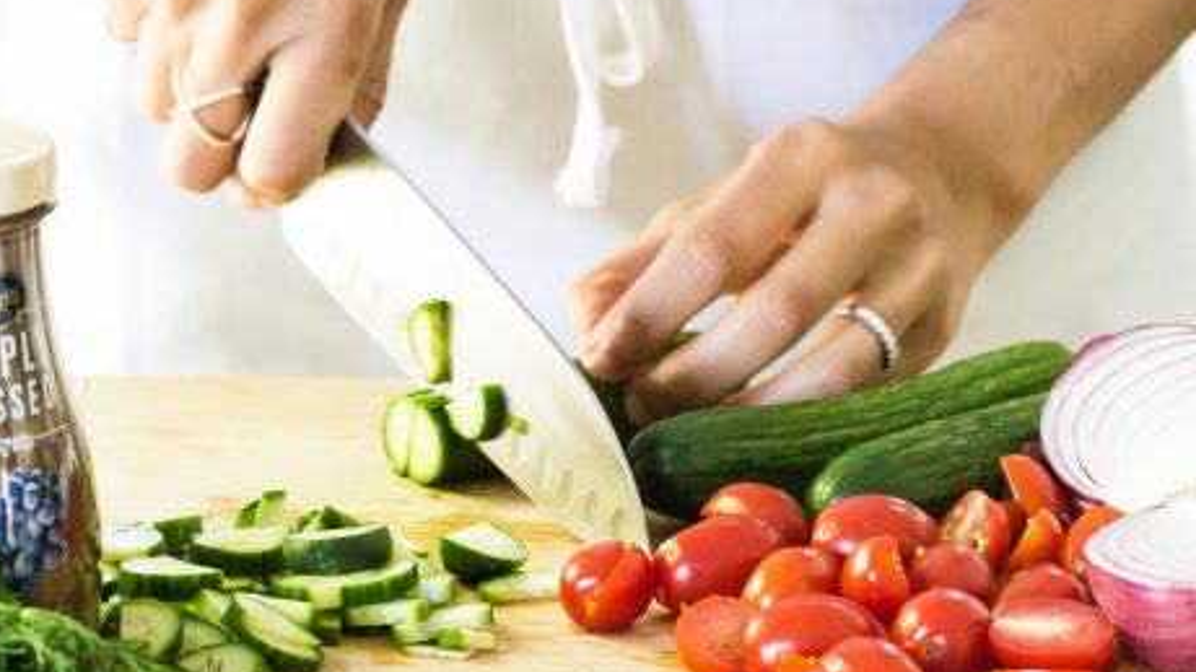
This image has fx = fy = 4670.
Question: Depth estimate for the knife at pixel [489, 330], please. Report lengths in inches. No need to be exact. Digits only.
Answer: 60

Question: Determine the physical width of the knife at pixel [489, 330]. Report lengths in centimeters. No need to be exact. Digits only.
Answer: 4

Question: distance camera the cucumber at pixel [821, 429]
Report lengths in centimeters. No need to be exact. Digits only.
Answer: 155

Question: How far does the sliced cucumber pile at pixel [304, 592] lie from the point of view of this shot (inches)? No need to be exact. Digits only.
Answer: 58

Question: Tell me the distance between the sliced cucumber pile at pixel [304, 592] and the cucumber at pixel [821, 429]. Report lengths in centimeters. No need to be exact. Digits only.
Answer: 19

